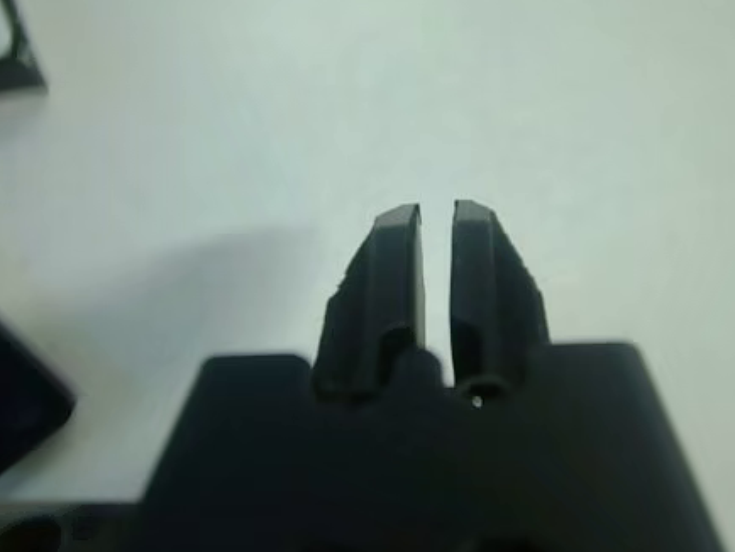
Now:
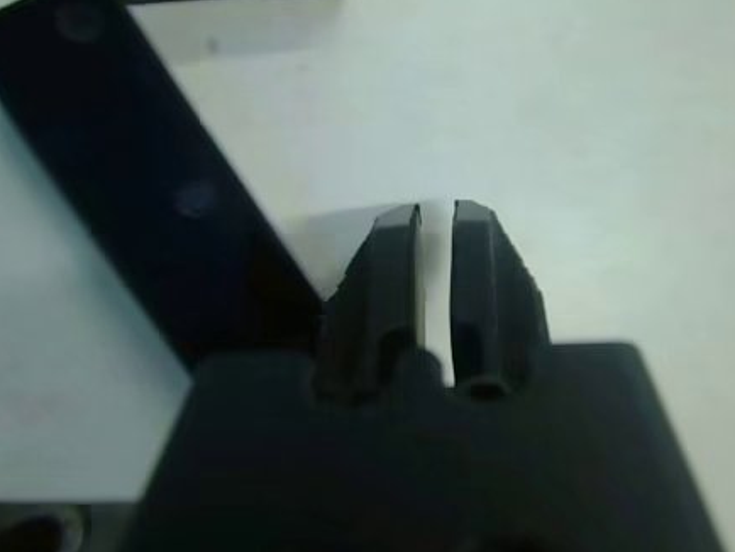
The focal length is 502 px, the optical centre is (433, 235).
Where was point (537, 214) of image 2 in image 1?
[258, 256]
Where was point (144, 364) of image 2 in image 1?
out of view
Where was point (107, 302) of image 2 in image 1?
out of view
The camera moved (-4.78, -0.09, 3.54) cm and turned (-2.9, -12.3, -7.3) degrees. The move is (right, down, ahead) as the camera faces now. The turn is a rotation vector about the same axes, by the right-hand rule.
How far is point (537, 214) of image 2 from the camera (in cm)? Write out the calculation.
Same point in image 1: (258, 256)
Lens distortion: small
Corrected for the turn = (258, 256) rotated by (2.9, 12.3, 7.3) degrees = (372, 215)
Parallax in x = 372 - 537 = -165 px
Pixels from centre = 372 - 433 = -61 px
Depth = (focal length * move right - pixels from centre * move ahead) / parallax = (502 * (-4.78) - (-61) * 3.54) / (-165) = (-2399.56 - (-215.94)) / (-165) = -2183.62 / (-165) = 13.2 cm
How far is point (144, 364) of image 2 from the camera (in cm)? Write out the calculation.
Same point in image 1: out of view, so can't triangulate
Estimated depth ≈ 10.6 cm
